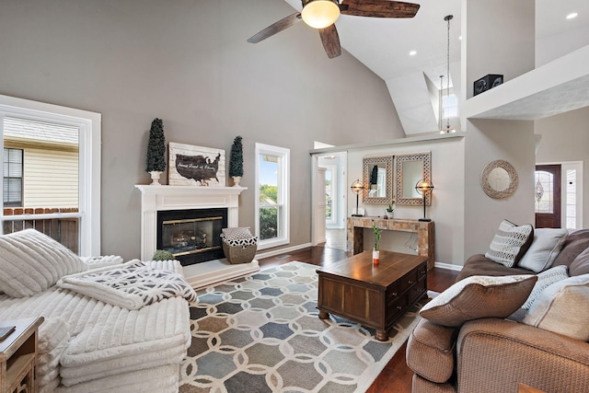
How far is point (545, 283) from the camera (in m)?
1.791
